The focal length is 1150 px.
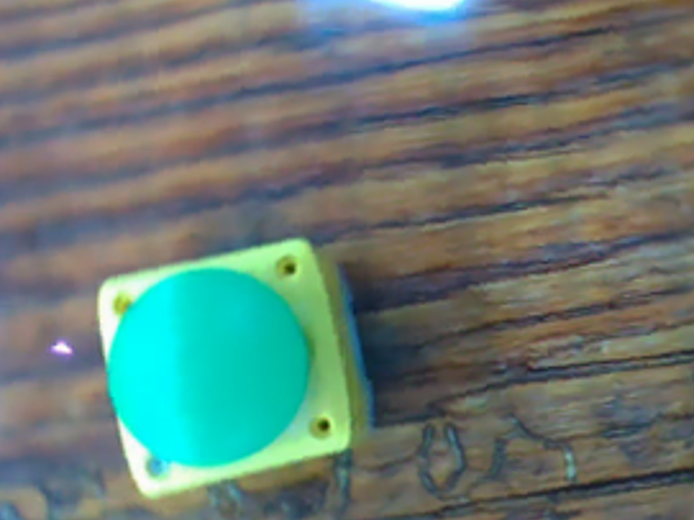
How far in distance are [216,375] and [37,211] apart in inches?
5.39

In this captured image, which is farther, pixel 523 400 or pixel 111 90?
pixel 111 90

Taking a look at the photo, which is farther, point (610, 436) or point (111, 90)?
point (111, 90)

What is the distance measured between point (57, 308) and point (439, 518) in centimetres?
16.3

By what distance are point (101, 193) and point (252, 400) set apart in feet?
0.446

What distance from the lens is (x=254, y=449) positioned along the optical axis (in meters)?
0.360

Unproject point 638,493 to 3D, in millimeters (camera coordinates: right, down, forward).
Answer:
(108, 87, 420)

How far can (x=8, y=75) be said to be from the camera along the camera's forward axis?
1.535ft

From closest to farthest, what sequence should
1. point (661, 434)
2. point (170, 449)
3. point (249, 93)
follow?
point (170, 449) < point (661, 434) < point (249, 93)

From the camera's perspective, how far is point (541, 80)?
435 millimetres

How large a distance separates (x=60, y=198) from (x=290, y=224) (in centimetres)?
8.7

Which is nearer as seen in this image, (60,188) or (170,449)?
(170,449)

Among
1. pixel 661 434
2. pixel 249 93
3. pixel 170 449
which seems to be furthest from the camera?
pixel 249 93

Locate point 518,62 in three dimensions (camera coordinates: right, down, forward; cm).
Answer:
(6.5, -7.5, 43.7)

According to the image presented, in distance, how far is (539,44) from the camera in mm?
436

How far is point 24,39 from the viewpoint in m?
0.468

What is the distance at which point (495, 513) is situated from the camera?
0.428 m

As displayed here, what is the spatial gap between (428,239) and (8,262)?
15.8 cm

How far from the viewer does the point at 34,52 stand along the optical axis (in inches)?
18.39

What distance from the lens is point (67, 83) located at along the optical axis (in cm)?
46.4

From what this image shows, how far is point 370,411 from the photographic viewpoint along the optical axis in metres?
0.426

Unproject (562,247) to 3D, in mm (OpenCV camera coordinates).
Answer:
(81, -5, 430)
